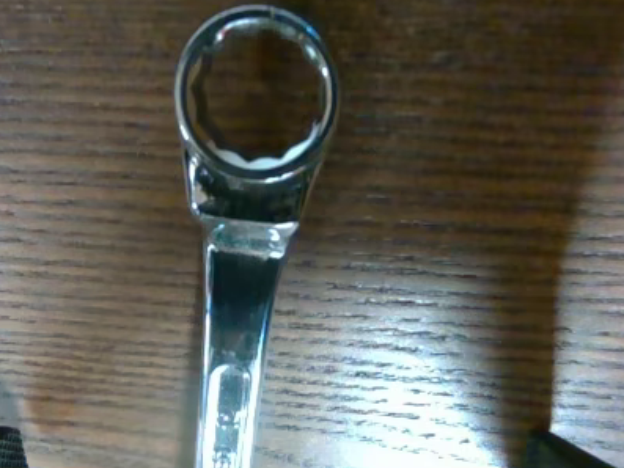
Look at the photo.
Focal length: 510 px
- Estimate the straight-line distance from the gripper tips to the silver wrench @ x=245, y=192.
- 53 mm
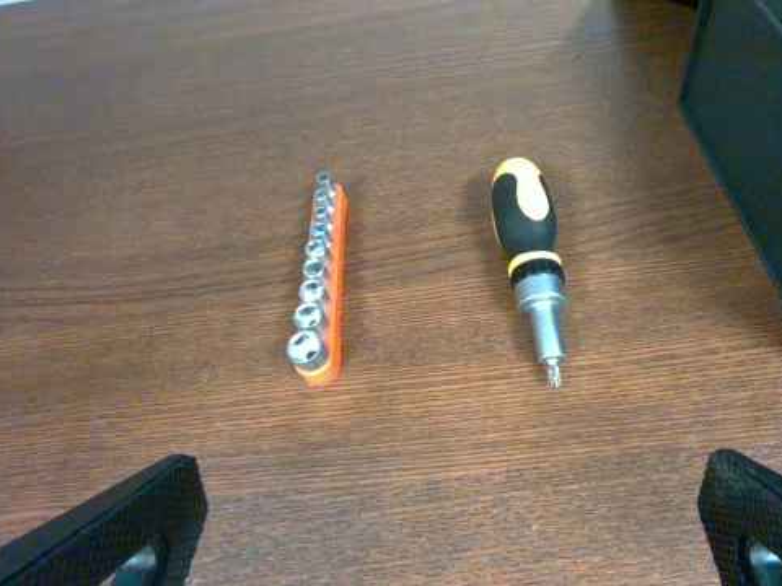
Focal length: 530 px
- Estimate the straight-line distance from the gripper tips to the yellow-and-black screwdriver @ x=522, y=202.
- 174 mm
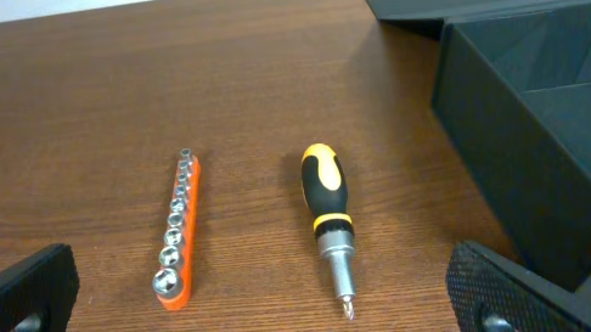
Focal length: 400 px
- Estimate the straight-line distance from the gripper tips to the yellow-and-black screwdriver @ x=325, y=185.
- 171 mm
